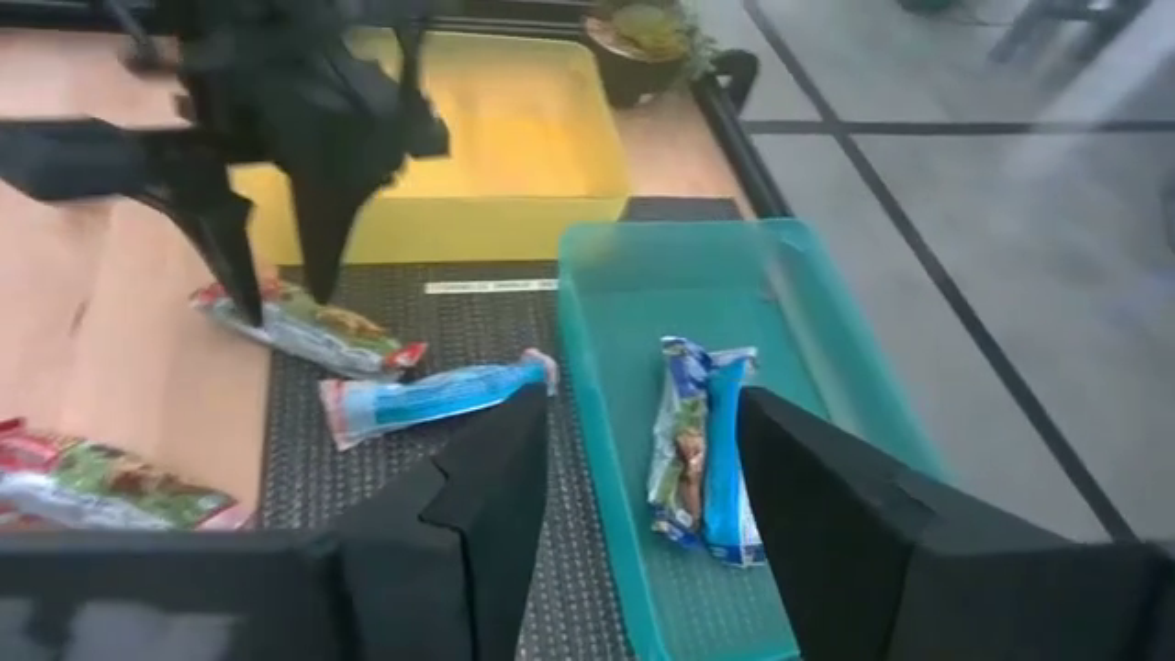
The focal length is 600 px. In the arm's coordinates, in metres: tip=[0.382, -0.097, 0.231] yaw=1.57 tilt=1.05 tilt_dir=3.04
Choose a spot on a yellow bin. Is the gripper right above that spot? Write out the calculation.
Yellow bin: pixel (483, 204)
Where the gripper would land: below the image
Offset right in the image ≈ -0.049 m
Offset up in the image ≈ 0.252 m
Image right, in the arm's axes = (cos(yaw), sin(yaw)) = (cos(1.57), sin(1.57)) = (0.001, 1.000)
Image up, in the arm's axes = (-sin(yaw), cos(yaw)) = (-1.000, 0.001)
Move = offset right · image right + offset up · image up = -0.049 · (0.001, 1.000) + 0.252 · (-1.000, 0.001) = (-0.252, -0.049) m
Goal = tip + move = (0.382, -0.097) + (-0.252, -0.049) = (0.130, -0.146) m
Distance to move = √((-0.252)² + (-0.049)²) = 0.257 m
Lined up (within 0.02 m)? 0.257 ≥ 0.02, so no
